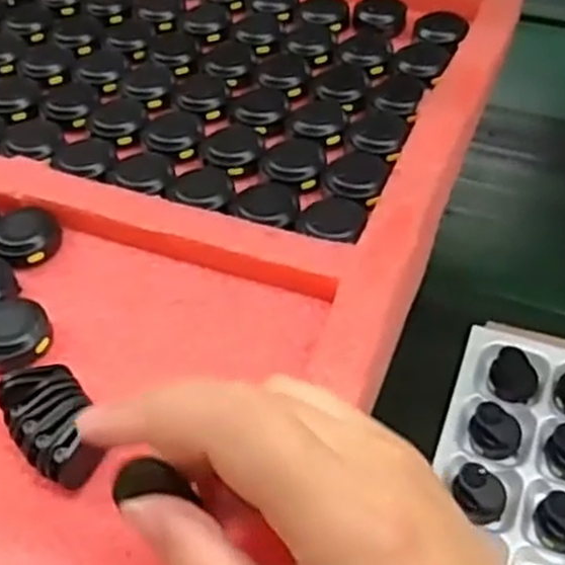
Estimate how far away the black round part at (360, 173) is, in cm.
36.2
